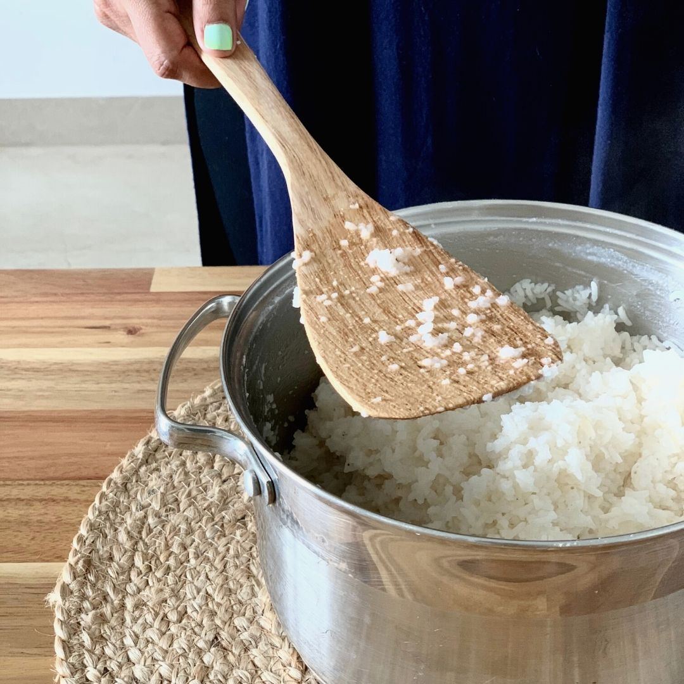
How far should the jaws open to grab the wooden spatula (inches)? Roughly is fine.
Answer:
Approximately 3 inches
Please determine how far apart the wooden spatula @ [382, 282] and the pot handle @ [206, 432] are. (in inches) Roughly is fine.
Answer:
Approximately 5 inches
